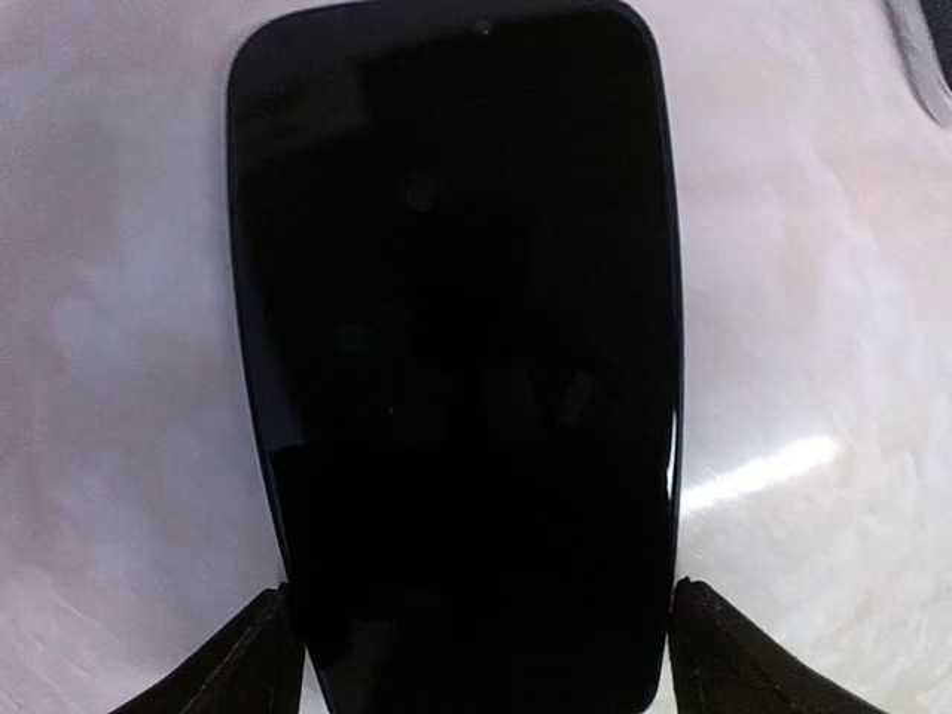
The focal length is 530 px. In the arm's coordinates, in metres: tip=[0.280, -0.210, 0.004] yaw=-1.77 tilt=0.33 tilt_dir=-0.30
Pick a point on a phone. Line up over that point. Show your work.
Phone: at (461, 357)
Going straight down, the gripper lands at: (483, 618)
Offset right in the image ≈ -0.002 m
Offset up in the image ≈ 0.052 m
Image right, in the arm's axes = (cos(yaw), sin(yaw)) = (cos(-1.77), sin(-1.77)) = (-0.198, -0.980)
Image up, in the arm's axes = (-sin(yaw), cos(yaw)) = (0.980, -0.198)
Move = offset right × image right + offset up × image up = -0.002 × (-0.198, -0.980) + 0.052 × (0.980, -0.198) = (0.051, -0.008) m
New position = tip + move = (0.280, -0.210) + (0.051, -0.008) = (0.331, -0.218) m
Length of the move = √(0.051² + (-0.008)²) = 0.052 m
Lined up before the move (within 0.02 m)? 0.052 ≥ 0.02, so no
